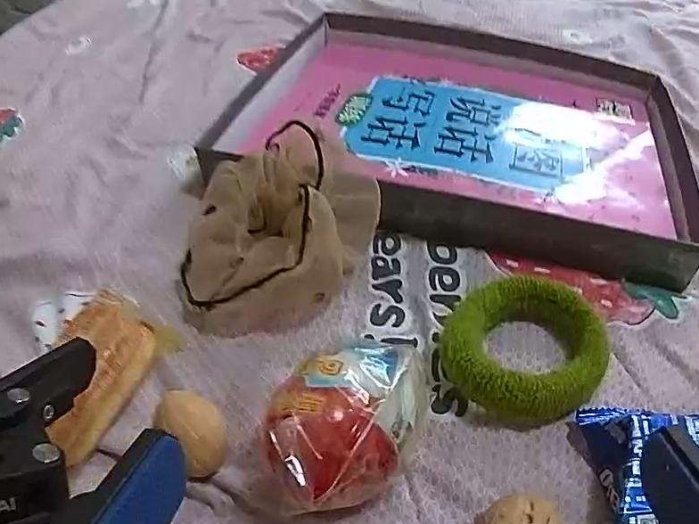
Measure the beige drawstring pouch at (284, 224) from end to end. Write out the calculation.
True size ≈ 10.8 cm
Opposite edges: (242, 335), (321, 128)
Size in pixels = √((321 − 242)² + (335 − 128)²) = 222 px
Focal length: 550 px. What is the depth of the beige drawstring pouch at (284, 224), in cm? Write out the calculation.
Distance from the camera = focal length × true size / size in pixels = 550 × 10.8 / 222 = 26.8 cm
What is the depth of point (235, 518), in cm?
18.2
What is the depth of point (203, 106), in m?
0.386
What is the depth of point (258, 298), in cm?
23.8
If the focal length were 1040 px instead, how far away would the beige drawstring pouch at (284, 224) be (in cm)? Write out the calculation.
Distance from the camera = focal length × true size / size in pixels = 1040 × 10.8 / 222 = 50.6 cm
